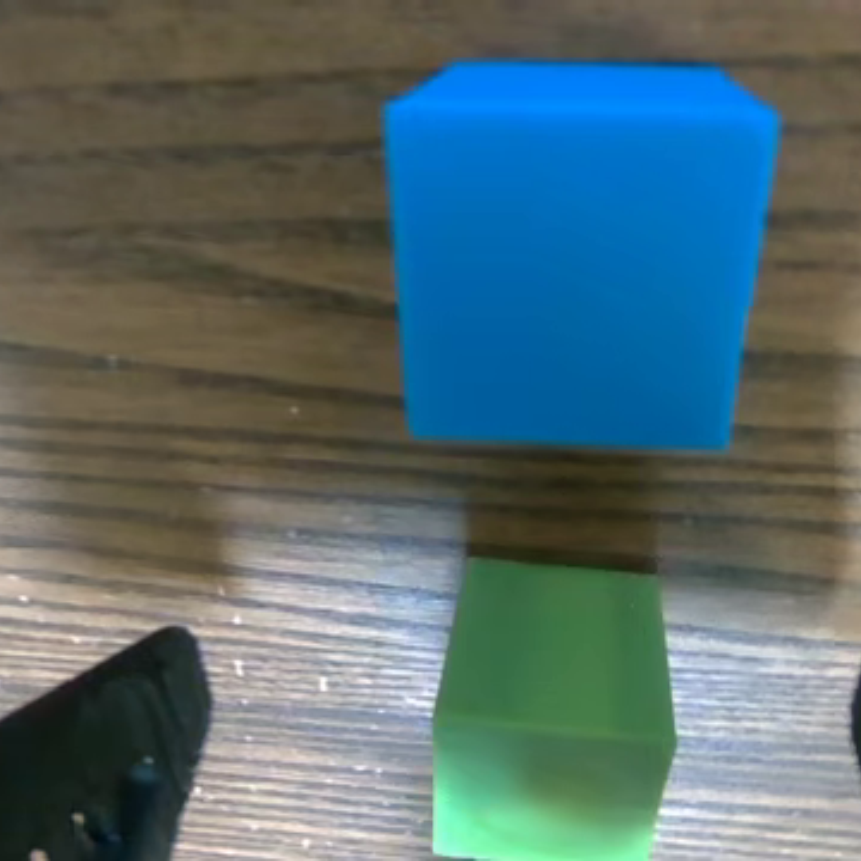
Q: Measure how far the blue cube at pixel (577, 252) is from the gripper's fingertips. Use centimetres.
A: 6.2 cm
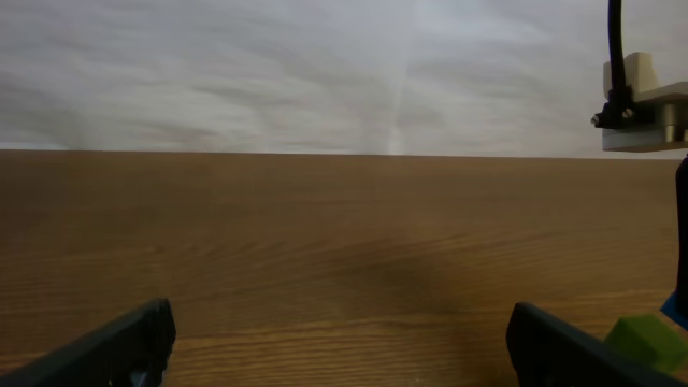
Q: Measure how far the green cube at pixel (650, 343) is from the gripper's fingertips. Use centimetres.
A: 23.4 cm
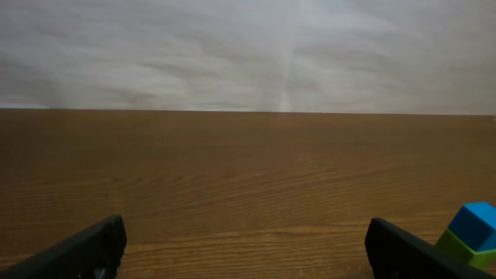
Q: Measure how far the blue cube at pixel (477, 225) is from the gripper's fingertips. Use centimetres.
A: 23.8 cm
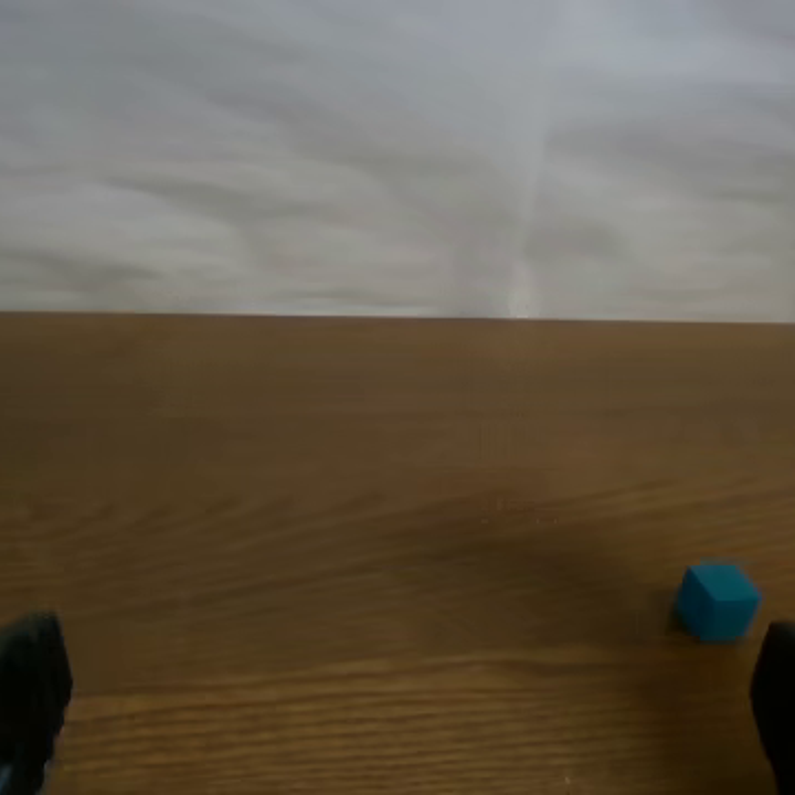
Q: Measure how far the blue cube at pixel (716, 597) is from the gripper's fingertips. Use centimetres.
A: 29.1 cm
